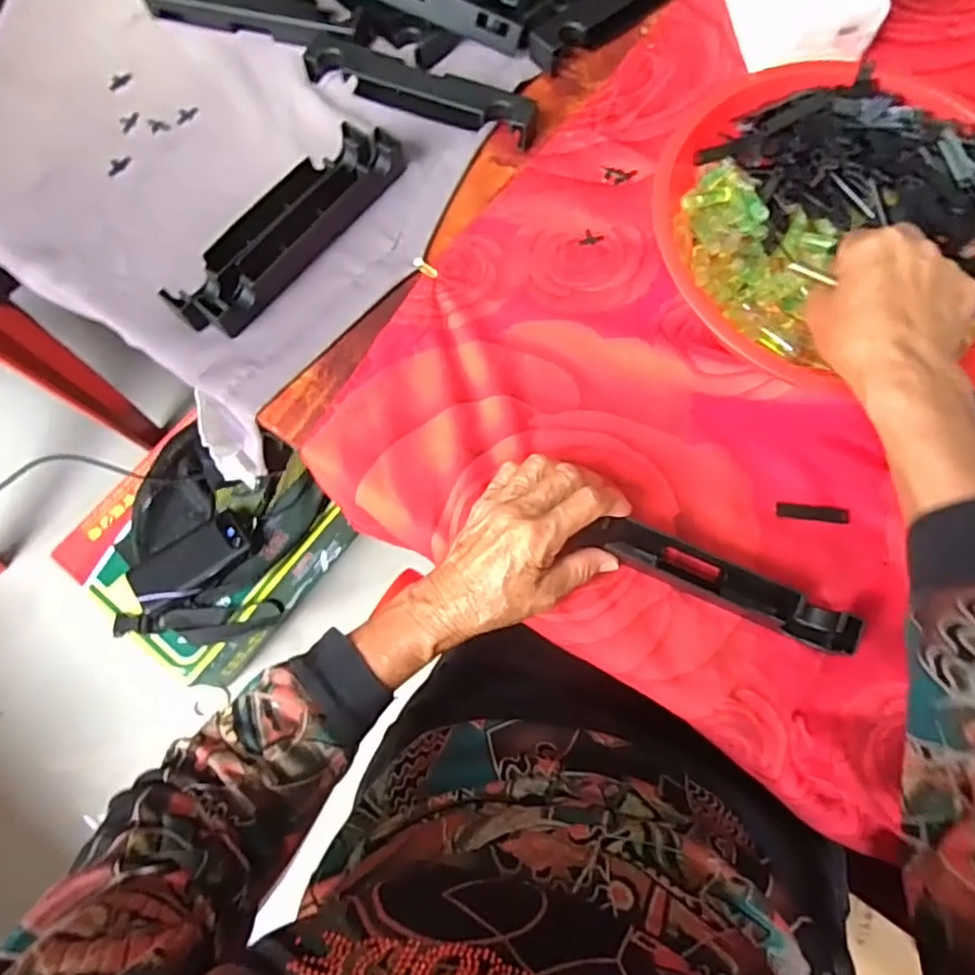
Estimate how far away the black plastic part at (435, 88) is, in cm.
50.4
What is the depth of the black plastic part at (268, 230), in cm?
47.6
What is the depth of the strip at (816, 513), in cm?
41.5
